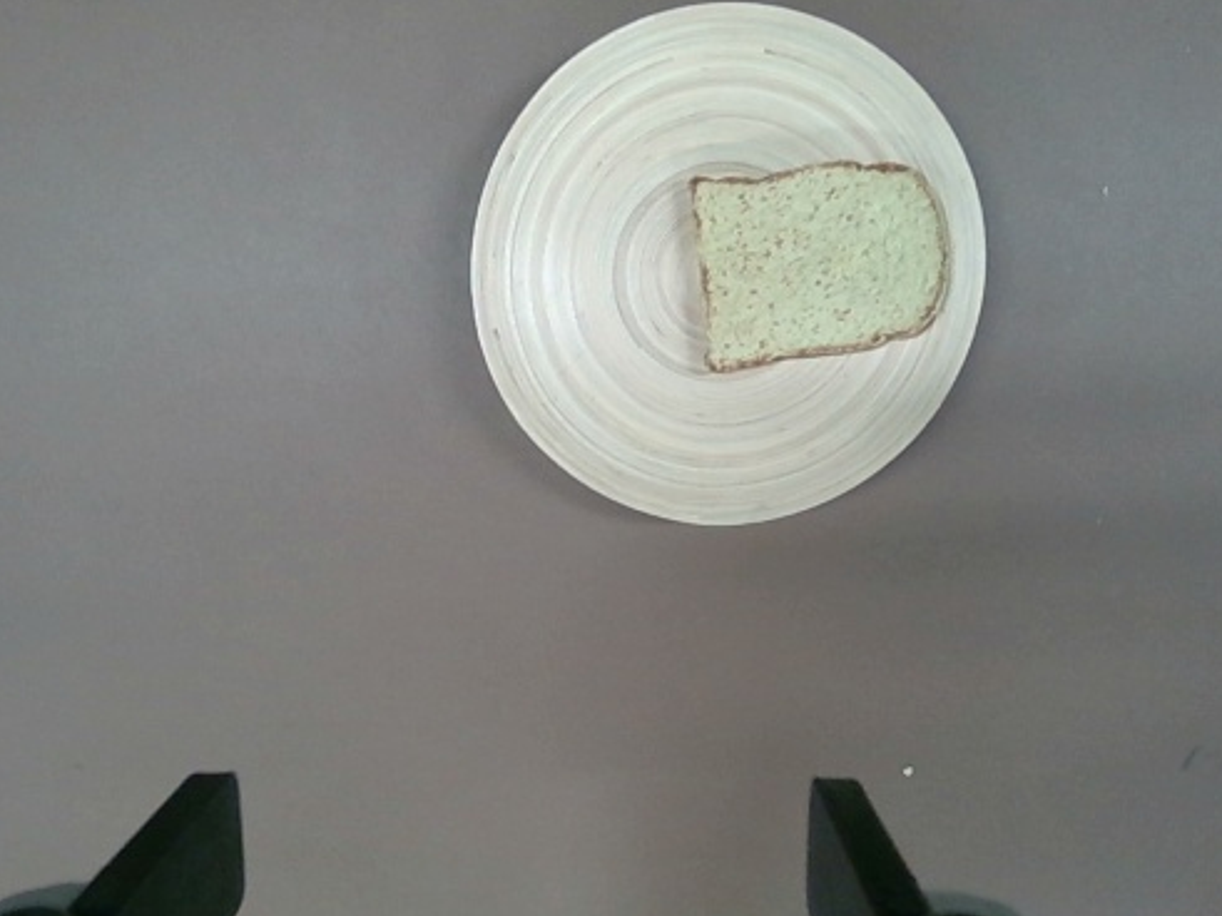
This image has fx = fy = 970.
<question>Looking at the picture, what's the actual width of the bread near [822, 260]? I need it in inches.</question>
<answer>Around 5.6 in across.</answer>
